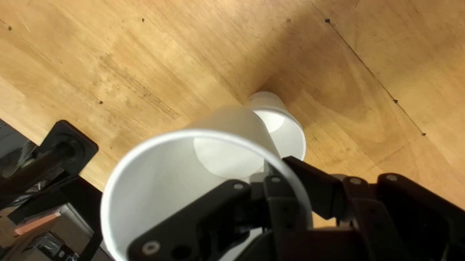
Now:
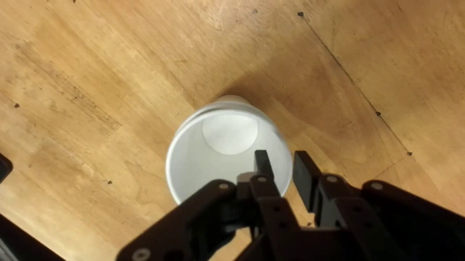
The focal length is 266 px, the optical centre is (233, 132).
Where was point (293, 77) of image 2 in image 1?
[321, 73]
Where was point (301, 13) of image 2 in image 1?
[328, 20]
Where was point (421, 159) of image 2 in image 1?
[434, 138]
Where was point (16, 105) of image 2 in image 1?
[101, 102]
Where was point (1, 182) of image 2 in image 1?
[90, 159]
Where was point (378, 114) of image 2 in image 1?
[395, 101]
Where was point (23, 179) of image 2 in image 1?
[107, 158]
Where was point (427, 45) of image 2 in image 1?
[441, 41]
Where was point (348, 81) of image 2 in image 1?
[369, 74]
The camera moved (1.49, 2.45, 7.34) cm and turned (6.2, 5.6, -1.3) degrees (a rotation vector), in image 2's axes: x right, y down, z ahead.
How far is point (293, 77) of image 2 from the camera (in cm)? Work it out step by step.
Match in image 1: (321, 73)
Lens distortion: small
Corrected for the turn = (321, 73) rotated by (-6.2, -5.6, 1.3) degrees = (293, 105)
Shift in y = 105 - 77 = 28 px
Pixels from centre = 105 - 132 = -27 px
Depth = (focal length * move down - pixels from centre * move ahead) / shift = (266 * 2.45 - (-27) * 7.34) / 28 = (651.7 - (-198.18)) / 28 = 849.88 / 28 = 30.4 cm
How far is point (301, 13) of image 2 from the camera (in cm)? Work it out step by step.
Match in image 1: (328, 20)
Lens distortion: small
Corrected for the turn = (328, 20) rotated by (-6.2, -5.6, 1.3) degrees = (299, 57)
Shift in y = 57 - 13 = 44 px
Pixels from centre = 57 - 132 = -75 px
Depth = (focal length * move down - pixels from centre * move ahead) / shift = (266 * 2.45 - (-75) * 7.34) / 44 = (651.7 - (-550.5)) / 44 = 1202.2 / 44 = 27.3 cm
